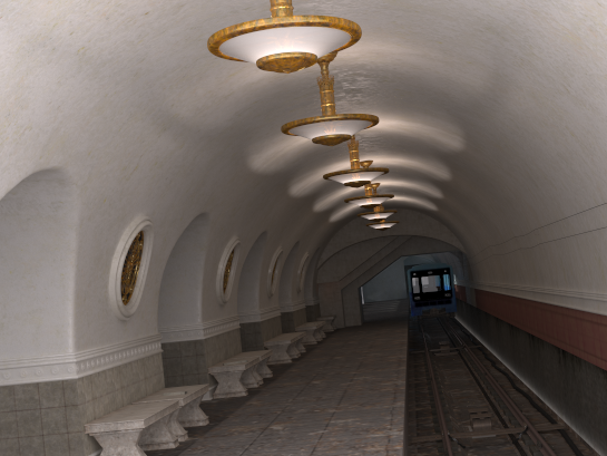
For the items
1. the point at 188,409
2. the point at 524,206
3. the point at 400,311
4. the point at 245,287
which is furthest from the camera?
the point at 400,311

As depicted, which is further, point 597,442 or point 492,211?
point 492,211

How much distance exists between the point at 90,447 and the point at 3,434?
0.85 metres

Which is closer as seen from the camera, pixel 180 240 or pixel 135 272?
pixel 135 272

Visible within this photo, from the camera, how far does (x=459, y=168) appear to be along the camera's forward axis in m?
17.7

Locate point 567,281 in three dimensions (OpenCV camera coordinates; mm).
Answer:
(3715, 750, 13713)

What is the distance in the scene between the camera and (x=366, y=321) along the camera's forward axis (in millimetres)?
38806

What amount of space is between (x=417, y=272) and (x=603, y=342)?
115 ft

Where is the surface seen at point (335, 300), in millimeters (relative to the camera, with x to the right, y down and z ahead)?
(1177, 2634, 35790)

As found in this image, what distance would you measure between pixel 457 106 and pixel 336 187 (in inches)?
439

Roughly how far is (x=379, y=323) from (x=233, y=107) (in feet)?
83.0

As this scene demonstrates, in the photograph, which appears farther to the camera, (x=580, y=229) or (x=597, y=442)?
(x=597, y=442)

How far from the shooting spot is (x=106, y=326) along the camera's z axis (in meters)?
10.9

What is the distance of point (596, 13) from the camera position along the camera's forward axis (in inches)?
251

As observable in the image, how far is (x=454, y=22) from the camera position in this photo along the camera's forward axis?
27.7 ft

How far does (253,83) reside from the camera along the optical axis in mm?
10712

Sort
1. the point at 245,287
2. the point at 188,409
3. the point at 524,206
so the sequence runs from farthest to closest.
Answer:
1. the point at 245,287
2. the point at 524,206
3. the point at 188,409

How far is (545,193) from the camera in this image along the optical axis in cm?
1281

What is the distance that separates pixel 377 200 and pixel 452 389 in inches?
238

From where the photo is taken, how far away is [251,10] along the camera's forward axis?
327 inches

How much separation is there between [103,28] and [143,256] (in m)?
5.07

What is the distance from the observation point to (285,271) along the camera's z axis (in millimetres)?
27625

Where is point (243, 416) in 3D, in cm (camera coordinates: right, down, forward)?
(-81, 252, 1318)
